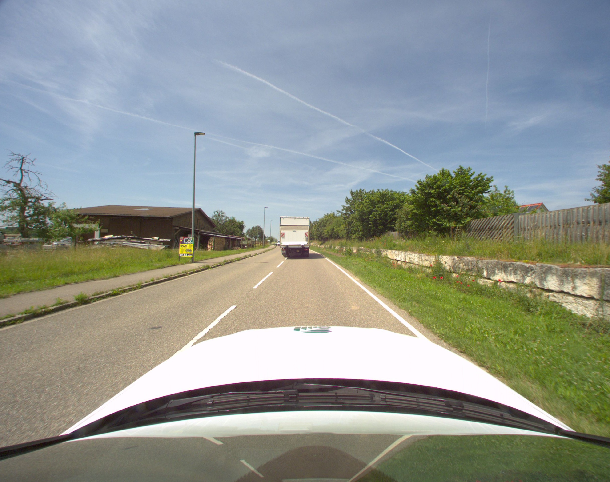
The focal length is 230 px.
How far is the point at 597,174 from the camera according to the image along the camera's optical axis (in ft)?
45.9

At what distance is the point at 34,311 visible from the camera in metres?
4.62

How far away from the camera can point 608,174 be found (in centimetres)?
1361

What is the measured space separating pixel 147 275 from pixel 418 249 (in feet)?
40.2

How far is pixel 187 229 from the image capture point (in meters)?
31.2

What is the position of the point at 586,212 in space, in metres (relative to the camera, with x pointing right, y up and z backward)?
(7.47, 0.71, -6.14)

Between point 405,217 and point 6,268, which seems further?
point 405,217

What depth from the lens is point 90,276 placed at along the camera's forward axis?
7.84 metres

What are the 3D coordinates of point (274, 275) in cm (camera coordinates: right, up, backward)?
(-152, -157, -1006)

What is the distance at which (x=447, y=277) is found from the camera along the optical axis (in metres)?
7.92

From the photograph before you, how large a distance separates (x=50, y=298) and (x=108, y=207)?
129 feet

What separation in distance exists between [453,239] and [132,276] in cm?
1288

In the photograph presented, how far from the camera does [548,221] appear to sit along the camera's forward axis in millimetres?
7097

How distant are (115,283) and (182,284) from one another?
1.95 metres

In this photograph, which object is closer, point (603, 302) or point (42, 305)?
point (603, 302)

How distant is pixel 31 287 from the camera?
6.15 m

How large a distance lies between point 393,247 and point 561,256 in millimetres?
9244

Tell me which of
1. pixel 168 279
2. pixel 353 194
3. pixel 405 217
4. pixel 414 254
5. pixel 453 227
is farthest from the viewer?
pixel 353 194

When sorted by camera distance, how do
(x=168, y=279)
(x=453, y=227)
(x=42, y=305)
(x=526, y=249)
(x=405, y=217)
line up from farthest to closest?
(x=405, y=217) > (x=453, y=227) > (x=168, y=279) > (x=526, y=249) > (x=42, y=305)

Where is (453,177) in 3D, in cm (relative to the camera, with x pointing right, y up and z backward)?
(785, 334, -1247)

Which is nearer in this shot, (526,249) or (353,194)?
(526,249)

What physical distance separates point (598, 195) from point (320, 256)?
62.9ft

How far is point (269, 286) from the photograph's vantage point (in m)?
7.71
